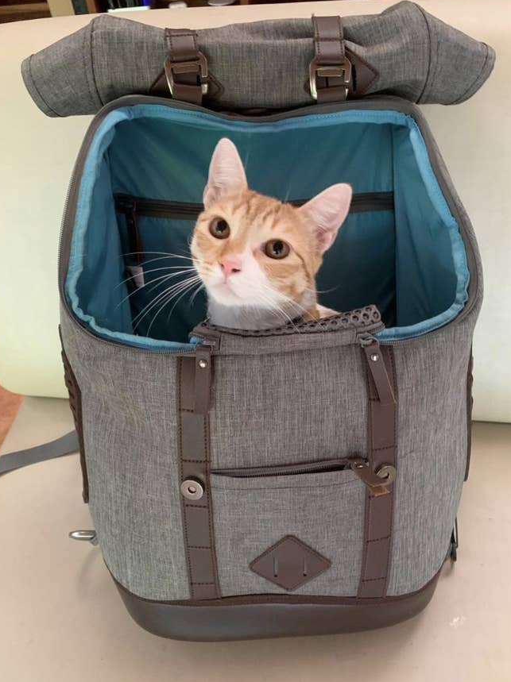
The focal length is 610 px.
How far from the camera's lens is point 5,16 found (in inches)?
80.3

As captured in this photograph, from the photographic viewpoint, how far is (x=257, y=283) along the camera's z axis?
675mm

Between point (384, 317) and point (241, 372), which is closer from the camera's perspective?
point (241, 372)

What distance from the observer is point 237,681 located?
656mm

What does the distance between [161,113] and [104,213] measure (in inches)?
6.0

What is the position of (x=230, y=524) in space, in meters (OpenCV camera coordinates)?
(-0.03, 0.18, 0.60)

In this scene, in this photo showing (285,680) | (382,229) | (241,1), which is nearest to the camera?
(285,680)

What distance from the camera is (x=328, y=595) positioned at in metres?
0.64

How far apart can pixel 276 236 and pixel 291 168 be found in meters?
0.21

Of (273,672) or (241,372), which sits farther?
(273,672)

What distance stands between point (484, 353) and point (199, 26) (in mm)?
604

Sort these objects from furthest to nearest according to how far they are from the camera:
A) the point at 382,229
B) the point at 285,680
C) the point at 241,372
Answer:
the point at 382,229 > the point at 285,680 > the point at 241,372

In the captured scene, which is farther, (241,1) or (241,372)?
(241,1)

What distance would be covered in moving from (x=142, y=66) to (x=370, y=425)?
463 mm

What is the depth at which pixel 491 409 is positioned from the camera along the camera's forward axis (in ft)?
3.05

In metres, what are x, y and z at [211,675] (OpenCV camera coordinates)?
(-0.05, 0.37, 0.66)

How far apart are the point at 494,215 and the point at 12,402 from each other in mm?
1135

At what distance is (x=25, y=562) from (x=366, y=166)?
0.70 metres

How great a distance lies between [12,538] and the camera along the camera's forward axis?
82 cm

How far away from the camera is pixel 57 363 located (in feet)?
3.27

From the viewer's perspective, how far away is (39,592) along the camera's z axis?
0.76 m

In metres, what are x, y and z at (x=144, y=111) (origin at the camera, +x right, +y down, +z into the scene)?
(-0.13, -0.27, 0.71)

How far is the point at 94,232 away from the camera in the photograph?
0.74m
